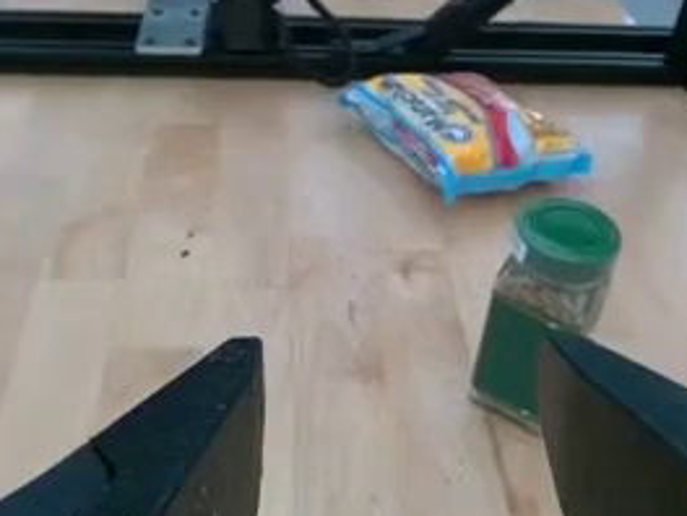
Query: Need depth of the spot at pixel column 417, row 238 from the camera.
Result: The camera is 51.8 centimetres from the spot at pixel column 417, row 238.
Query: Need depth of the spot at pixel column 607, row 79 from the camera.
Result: The camera is 67.8 centimetres from the spot at pixel column 607, row 79.
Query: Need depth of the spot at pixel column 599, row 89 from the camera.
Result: The camera is 67.6 centimetres from the spot at pixel column 599, row 89.
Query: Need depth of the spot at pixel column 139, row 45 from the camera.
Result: The camera is 63.7 centimetres from the spot at pixel column 139, row 45.
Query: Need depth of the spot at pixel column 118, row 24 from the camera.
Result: The camera is 66.9 centimetres from the spot at pixel column 118, row 24.
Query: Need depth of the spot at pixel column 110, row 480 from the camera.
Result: The camera is 6.7 centimetres from the spot at pixel column 110, row 480.
